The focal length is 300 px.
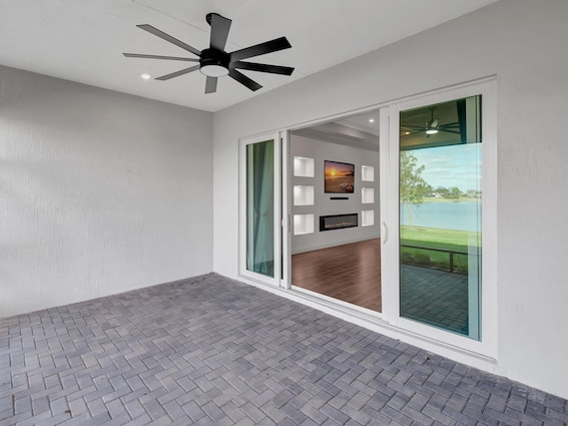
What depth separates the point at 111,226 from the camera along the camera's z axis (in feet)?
14.3

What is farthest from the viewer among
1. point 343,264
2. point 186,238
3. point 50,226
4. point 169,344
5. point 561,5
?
point 343,264

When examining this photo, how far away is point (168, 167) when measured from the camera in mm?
4979

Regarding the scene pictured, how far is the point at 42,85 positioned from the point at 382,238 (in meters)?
4.65

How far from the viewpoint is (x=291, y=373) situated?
8.21 ft

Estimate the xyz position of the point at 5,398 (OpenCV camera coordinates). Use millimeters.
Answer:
(-2063, 1372, 2104)

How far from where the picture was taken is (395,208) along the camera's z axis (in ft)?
10.3

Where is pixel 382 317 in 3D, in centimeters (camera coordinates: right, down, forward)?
(108, 115, 331)

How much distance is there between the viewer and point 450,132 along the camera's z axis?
9.18ft

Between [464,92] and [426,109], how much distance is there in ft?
1.09

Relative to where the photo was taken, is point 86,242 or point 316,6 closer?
point 316,6

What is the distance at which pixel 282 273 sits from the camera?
451 cm

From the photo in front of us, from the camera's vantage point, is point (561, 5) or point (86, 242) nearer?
point (561, 5)

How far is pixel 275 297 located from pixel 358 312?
1.26 metres

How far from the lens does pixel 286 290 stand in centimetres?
439

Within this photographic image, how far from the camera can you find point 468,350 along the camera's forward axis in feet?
8.85

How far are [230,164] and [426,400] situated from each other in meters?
4.26

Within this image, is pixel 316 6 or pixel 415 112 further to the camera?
pixel 415 112

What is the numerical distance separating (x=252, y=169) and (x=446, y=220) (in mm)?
3065

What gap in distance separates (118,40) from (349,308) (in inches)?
155

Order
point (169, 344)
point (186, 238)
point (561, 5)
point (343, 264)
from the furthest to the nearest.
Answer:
point (343, 264), point (186, 238), point (169, 344), point (561, 5)

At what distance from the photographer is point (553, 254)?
228 cm

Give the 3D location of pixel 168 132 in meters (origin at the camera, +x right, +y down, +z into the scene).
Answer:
(-1.97, -1.37, 4.97)
